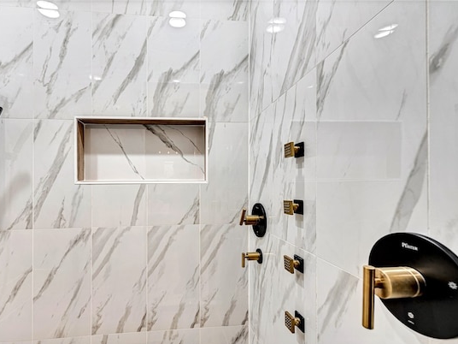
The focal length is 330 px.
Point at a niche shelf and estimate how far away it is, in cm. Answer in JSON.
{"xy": [139, 151], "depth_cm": 167.4}
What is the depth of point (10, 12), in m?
1.552
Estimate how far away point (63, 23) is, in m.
1.573
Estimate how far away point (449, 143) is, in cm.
63.0
